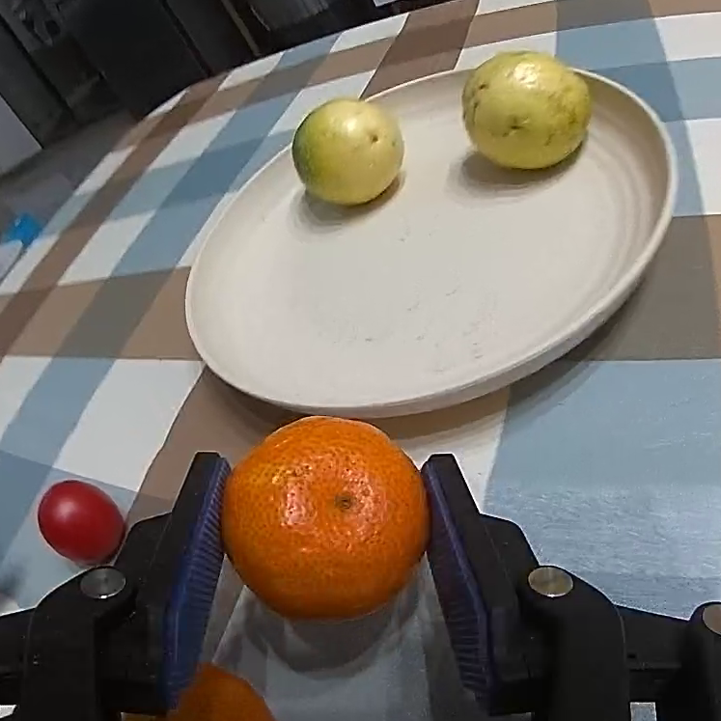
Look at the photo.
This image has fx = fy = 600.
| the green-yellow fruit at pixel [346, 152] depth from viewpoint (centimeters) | 21.5 |
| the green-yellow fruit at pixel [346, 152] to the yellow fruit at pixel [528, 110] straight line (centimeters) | 7.0 |
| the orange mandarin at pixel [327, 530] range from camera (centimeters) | 9.4 |
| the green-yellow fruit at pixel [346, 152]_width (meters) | 0.043 |
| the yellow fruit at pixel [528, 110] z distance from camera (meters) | 0.178 |
